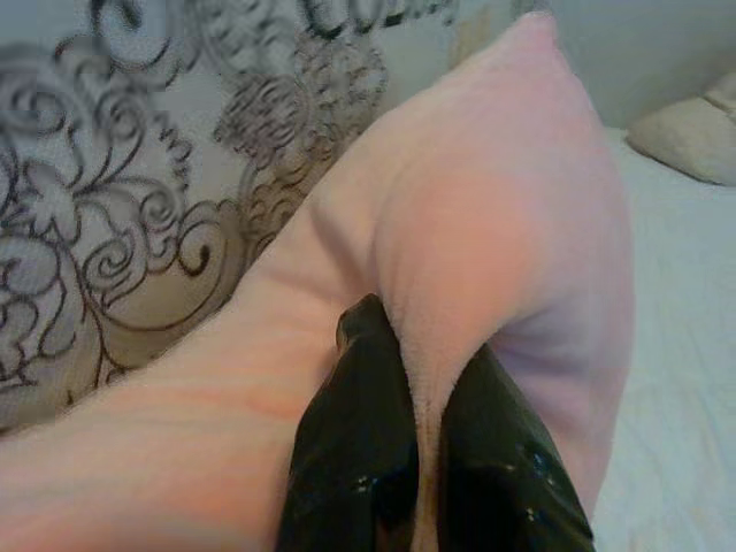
**Question:** The surface at 163,273 and the surface at 315,58: which is further from the camera?
**Answer:** The surface at 315,58 is further.

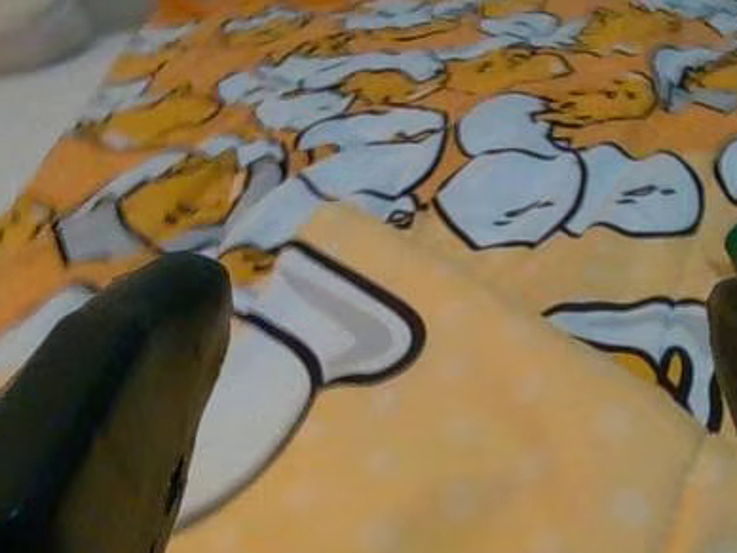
**Question:** The surface at 494,14 and the surface at 323,135: which is further from the camera?
**Answer:** The surface at 494,14 is further.

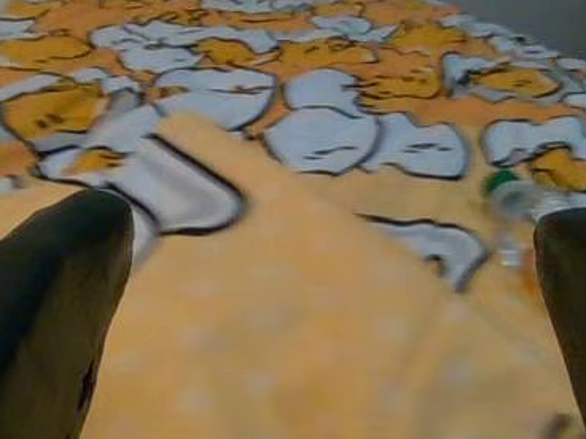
**Question:** The surface at 454,371 and the surface at 580,233: which is further from the camera?
**Answer:** The surface at 454,371 is further.

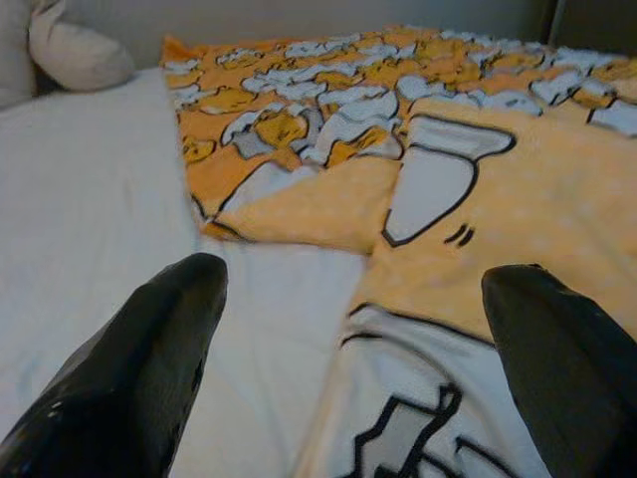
**Question:** The surface at 372,54 and the surface at 530,178: which is further from the camera?
**Answer:** The surface at 372,54 is further.

